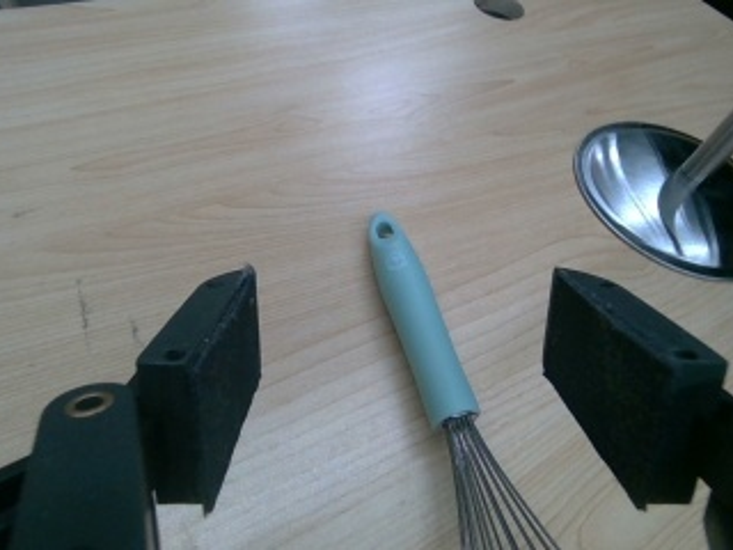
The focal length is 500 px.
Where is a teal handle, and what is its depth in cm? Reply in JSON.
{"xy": [445, 393], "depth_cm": 21.1}
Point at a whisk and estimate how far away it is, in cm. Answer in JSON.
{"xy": [500, 523], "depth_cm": 20.2}
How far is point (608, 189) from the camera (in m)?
0.330
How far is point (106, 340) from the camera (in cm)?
23.3
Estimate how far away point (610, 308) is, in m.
0.084
